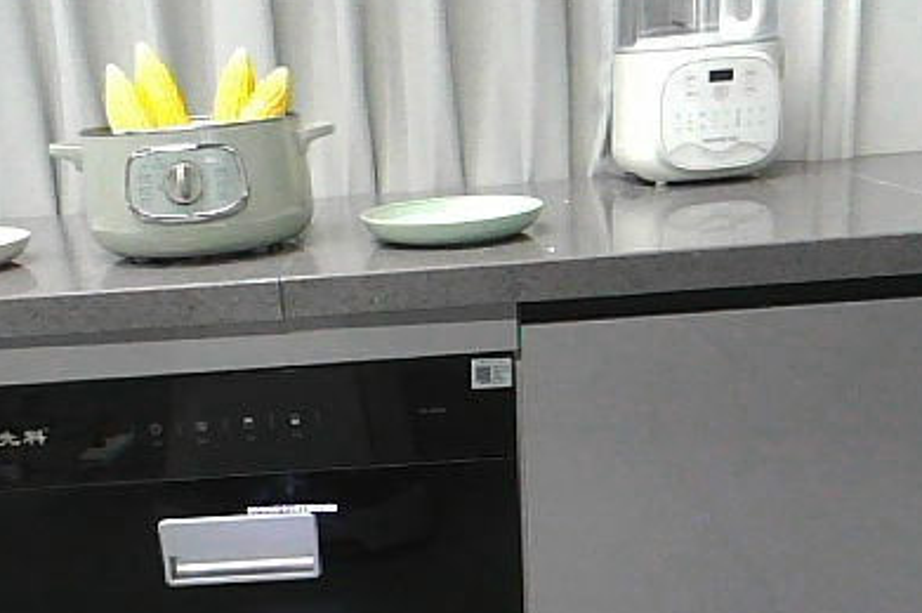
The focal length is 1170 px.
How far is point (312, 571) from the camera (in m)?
1.227
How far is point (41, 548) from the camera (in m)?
1.221
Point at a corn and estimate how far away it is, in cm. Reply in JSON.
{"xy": [272, 97], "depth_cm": 127.7}
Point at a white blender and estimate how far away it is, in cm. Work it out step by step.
Location: (701, 45)
Endpoints: (614, 67), (781, 67)
Span in the image = 781 - 614 = 167 px
Real span ~ 20.5 cm
Distance from the camera = focal length * real span / span in the image = 1170 * 20.5 / 167 = 143.6 cm
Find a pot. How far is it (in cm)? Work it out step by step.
Location: (203, 187)
Endpoints: (190, 124), (201, 253)
Span in the image = sqrt((201 - 190)**2 + (253 - 124)**2) = 129 px
Real span ~ 12.5 cm
Distance from the camera = focal length * real span / span in the image = 1170 * 12.5 / 129 = 113.4 cm
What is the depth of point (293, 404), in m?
1.160
